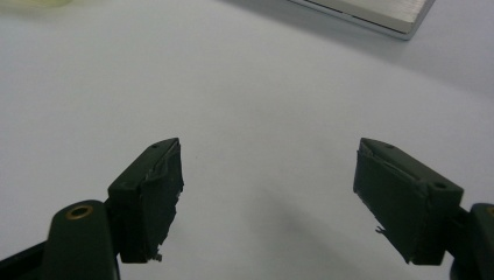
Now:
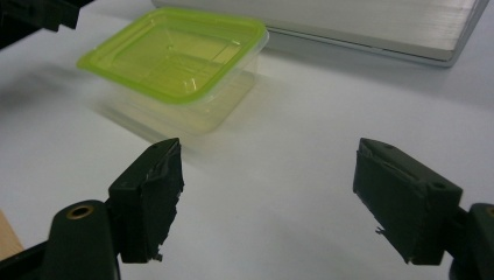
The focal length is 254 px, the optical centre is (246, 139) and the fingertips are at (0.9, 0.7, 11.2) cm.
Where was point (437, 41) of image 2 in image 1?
[401, 12]
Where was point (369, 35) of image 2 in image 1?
[343, 1]
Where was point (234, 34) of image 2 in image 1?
out of view
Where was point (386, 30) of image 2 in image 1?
out of view
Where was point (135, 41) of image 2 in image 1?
out of view
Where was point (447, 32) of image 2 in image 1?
[410, 6]
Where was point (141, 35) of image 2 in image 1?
out of view
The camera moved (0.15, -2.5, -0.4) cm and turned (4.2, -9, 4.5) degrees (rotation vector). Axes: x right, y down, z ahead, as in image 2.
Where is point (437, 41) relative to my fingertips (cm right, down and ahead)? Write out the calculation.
Same point in image 1: (401, 12)
Lens distortion: small
With the camera's turn undone = (401, 12) rotated by (-4.2, 9, -4.5) degrees = (443, 8)
Disparity in y = 8 - 41 = -33 px
Pixels from centre = 8 - 139 = -131 px
Depth = (focal length · move down - pixels from centre · move ahead) / disparity = (254 · (-2.5) - (-131) · (-0.4)) / (-33) = (-635 - 52.4) / (-33) = -687.4 / (-33) = 20.8 cm
Right of the camera ≈ 15.8 cm
Down from the camera ≈ -8.1 cm
From the fingertips = (right, down, depth) - fingertips = (15.8, -8.1, 20.8) - (0.9, 0.7, 11.2) = (14.9, -8.8, 9.6) cm
Between the fingers? no
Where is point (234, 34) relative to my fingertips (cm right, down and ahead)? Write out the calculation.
Same point in image 1: out of view, so can't triangulate
Estimated depth ≈ 23.1 cm
Right of the camera = (x - centre x) · depth / focal length = (234 - 246) · 23.1 / 254 = -1.1 cm
Down from the camera = (y - centre y) · depth / focal length = (34 - 139) · 23.1 / 254 = -9.5 cm
From the fingertips = (right, down, depth) - fingertips = (-1.1, -9.5, 23.1) - (0.9, 0.7, 11.2) = (-2.0, -10.2, 11.9) cm
Between the fingers? no
